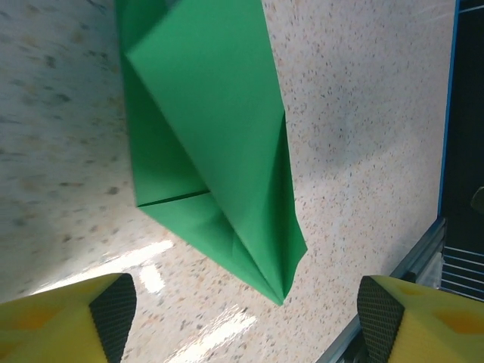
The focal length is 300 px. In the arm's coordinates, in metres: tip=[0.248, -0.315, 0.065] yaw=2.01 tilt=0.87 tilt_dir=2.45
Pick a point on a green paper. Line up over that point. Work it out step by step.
Green paper: at (180, 170)
Spot straight below the gripper: (156, 246)
Error right in the image: about 0.013 m
Error up in the image: about 0.033 m
Image right, in the arm's axes = (cos(yaw), sin(yaw)) = (cos(2.01), sin(2.01)) = (-0.425, 0.905)
Image up, in the arm's axes = (-sin(yaw), cos(yaw)) = (-0.905, -0.425)
Move = error right * image right + error up * image up = 0.013 * (-0.425, 0.905) + 0.033 * (-0.905, -0.425) = (-0.035, -0.002) m
Target = tip + move = (0.248, -0.315) + (-0.035, -0.002) = (0.213, -0.317) m
Distance to move = sqrt((-0.035)^2 + (-0.002)^2) = 0.035 m
Lined up already (within 0.02 m)? 0.035 >= 0.02, so no
